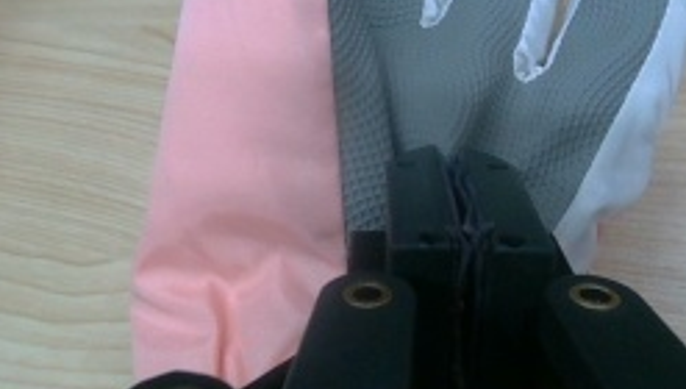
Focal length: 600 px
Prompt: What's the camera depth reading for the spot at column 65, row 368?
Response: 181 millimetres from the camera.

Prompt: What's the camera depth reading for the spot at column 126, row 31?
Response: 245 millimetres from the camera.

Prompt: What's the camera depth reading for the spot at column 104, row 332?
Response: 184 millimetres from the camera.

